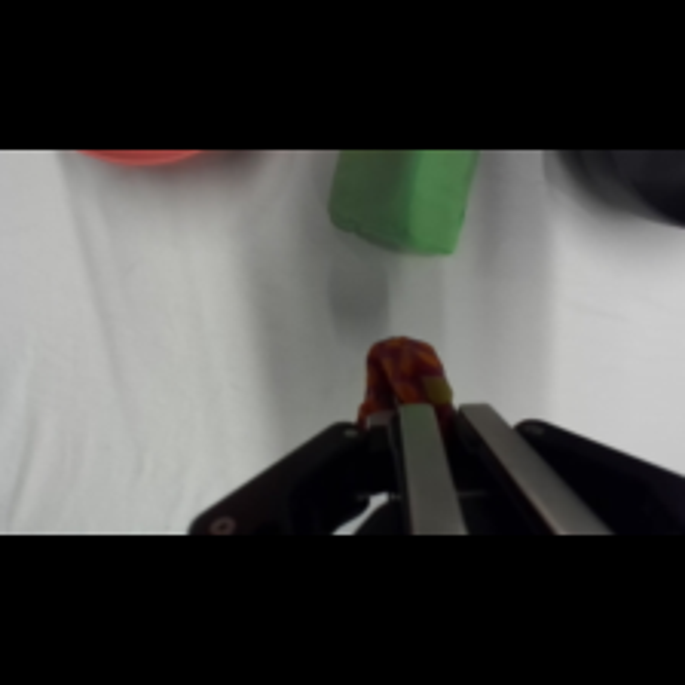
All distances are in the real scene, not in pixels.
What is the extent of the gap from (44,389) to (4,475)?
0.090 meters

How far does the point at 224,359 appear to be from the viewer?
0.998 feet

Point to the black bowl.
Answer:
(634,181)

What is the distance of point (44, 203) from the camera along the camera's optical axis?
271mm

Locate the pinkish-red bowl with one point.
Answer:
[142, 157]

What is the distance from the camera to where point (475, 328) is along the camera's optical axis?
1.010 ft

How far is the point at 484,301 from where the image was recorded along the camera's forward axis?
0.994ft

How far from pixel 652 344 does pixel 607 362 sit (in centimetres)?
4.1

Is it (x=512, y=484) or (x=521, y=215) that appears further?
(x=521, y=215)

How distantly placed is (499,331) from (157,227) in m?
0.283

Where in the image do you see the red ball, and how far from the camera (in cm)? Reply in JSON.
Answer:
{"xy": [402, 368], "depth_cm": 14.2}

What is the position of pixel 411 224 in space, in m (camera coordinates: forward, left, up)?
(0.249, -0.045, 0.083)

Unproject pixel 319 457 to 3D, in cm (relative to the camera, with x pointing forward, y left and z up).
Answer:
(9.9, 0.6, -3.0)

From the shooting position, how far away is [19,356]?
0.295m

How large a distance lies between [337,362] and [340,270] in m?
0.075

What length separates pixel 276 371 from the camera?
309 mm

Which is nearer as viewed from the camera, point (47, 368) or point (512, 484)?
point (512, 484)

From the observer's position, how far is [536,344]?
313 millimetres

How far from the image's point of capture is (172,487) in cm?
32.9
